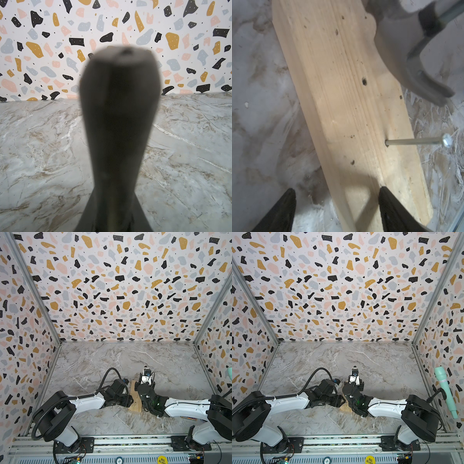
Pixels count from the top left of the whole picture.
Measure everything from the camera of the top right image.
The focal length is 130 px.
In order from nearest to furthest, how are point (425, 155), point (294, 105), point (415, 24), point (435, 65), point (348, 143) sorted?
point (415, 24) < point (348, 143) < point (294, 105) < point (425, 155) < point (435, 65)

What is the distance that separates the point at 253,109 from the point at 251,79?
22mm

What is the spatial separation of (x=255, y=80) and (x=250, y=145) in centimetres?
4.7

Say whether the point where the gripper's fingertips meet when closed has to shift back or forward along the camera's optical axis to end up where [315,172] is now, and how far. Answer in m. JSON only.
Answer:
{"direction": "forward", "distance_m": 0.021}

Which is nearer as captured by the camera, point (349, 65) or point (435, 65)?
point (349, 65)

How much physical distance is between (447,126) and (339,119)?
0.213 metres

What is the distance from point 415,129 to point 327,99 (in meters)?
0.148

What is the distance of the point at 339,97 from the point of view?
8.8 cm

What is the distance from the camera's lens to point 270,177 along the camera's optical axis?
9.7cm

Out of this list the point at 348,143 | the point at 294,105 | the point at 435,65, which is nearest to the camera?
the point at 348,143

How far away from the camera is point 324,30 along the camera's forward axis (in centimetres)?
8.7

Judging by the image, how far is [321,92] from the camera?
0.270 feet

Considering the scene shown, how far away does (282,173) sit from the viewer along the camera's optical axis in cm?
10.1

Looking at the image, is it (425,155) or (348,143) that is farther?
(425,155)

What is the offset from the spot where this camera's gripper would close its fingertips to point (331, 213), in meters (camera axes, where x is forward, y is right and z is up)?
(0.025, -0.008, -0.032)

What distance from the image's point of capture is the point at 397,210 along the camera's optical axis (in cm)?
7.1

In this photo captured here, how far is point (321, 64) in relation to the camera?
3.30 inches

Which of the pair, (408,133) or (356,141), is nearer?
(356,141)

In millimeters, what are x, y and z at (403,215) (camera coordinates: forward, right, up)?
(68, 28, -48)

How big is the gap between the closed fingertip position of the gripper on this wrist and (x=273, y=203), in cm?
5.2

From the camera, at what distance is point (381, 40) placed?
0.265 ft

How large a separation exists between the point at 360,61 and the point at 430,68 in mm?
164

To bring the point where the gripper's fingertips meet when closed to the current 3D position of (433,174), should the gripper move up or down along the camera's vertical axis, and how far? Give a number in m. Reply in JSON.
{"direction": "down", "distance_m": 0.026}

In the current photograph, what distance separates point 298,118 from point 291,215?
0.067m

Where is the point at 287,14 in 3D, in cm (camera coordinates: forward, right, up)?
(7.6, -3.6, 5.6)

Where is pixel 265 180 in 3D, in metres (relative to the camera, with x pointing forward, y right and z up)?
(0.095, -0.065, -0.047)

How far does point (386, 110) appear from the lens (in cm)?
10.7
